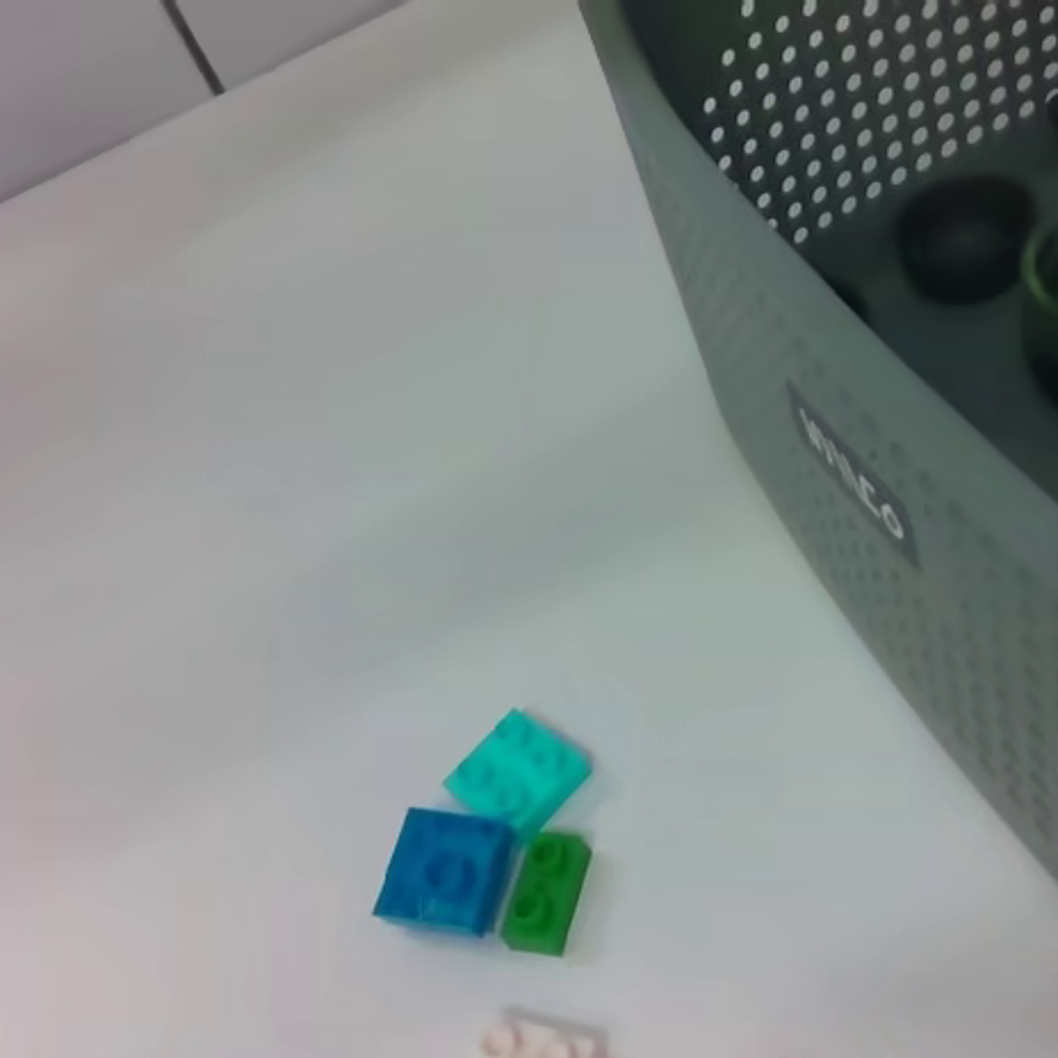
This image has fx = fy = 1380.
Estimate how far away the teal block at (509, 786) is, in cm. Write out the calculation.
True size ≈ 3.1 cm
Edges: (484, 815), (556, 735)
Size in the image = √((556 − 484)² + (815 − 735)²) = 108 px
Distance from the camera = focal length × true size ÷ size in the image = 1380 × 3.1 ÷ 108 = 39.6 cm
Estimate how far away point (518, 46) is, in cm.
68.3
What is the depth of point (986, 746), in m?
0.327
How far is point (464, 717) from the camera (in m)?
0.431
